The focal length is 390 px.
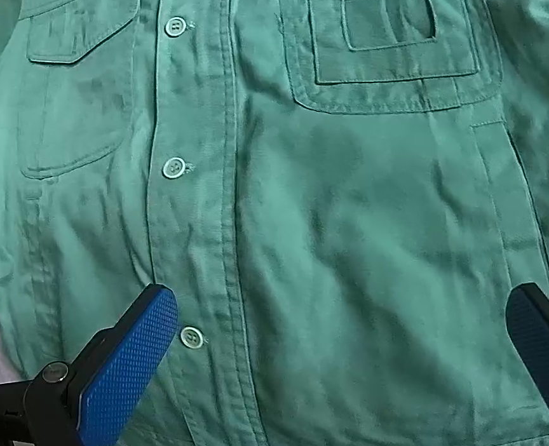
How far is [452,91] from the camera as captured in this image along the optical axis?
192 mm

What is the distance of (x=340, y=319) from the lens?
0.198 m

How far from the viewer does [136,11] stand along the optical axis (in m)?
0.255

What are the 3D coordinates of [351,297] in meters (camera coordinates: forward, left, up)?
(0.197, -0.039, -0.039)

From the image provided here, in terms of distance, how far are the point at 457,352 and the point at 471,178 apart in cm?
9.3

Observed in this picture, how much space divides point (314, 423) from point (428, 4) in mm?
257

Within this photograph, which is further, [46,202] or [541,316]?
[46,202]

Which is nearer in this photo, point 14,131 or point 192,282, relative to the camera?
point 192,282

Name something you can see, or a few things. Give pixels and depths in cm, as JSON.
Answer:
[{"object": "green button-up work jacket", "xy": [324, 150], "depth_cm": 20.6}]

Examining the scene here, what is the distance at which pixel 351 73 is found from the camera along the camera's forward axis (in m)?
0.213

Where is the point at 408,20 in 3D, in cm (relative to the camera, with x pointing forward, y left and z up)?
(20.1, -7.8, 12.1)

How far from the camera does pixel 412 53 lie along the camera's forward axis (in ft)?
0.660

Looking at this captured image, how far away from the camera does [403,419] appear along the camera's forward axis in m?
0.185

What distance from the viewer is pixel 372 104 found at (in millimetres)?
205

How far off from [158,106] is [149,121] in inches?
0.49

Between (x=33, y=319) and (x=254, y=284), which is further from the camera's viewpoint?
(x=33, y=319)

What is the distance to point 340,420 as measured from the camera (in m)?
0.196

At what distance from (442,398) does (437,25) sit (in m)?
0.214
